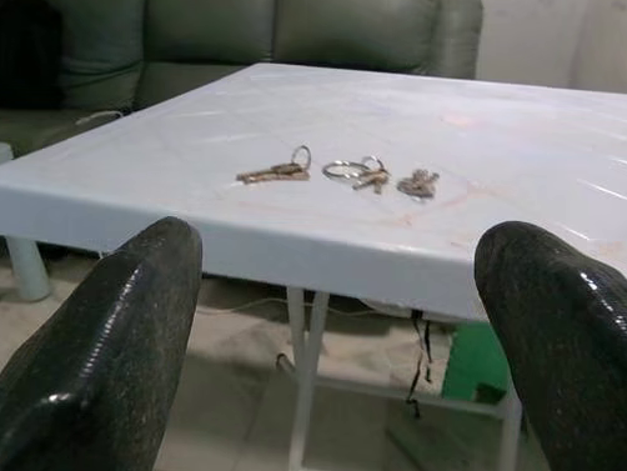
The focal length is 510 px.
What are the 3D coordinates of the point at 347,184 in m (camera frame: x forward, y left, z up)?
(0.414, -0.028, 0.043)

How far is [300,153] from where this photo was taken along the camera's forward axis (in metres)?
0.483

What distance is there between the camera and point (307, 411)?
848mm

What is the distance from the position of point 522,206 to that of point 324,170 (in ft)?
0.535

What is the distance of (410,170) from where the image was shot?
0.460 meters

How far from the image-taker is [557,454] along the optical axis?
0.247ft

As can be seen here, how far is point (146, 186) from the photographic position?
37.8 cm

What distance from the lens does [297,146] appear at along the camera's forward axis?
500 millimetres

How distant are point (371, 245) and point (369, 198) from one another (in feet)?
0.257

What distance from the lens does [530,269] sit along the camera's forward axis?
0.270 feet

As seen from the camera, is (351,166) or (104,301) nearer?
(104,301)

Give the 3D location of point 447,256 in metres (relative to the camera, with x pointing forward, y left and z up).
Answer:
(0.311, -0.082, -0.013)

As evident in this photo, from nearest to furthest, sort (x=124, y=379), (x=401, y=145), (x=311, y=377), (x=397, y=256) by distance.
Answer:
(x=124, y=379) < (x=397, y=256) < (x=401, y=145) < (x=311, y=377)

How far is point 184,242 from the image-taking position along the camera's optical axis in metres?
0.092

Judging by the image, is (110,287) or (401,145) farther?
(401,145)

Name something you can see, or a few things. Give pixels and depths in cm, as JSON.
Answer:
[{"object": "keys", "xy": [337, 173], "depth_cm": 43.7}]

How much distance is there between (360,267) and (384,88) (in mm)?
608

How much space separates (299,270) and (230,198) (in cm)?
8.2
